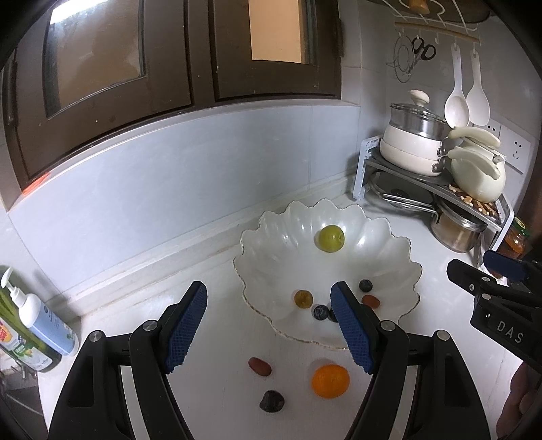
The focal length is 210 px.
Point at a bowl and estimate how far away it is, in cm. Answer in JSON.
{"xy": [281, 260], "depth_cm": 35.4}
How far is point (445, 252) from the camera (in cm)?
35.2
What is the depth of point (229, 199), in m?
0.370
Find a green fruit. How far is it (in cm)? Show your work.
Location: (332, 236)
Edge pixels: (331, 224), (331, 252)
Span in the image = 252 − 224 = 28 px
Physical span ≈ 4.9 cm
Distance = focal length × physical span / span in the image = 210 × 4.9 / 28 = 36.8 cm
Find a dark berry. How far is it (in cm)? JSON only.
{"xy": [320, 312], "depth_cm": 26.0}
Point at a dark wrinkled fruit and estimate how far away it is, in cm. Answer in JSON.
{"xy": [260, 367], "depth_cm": 21.5}
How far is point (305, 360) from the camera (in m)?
0.230
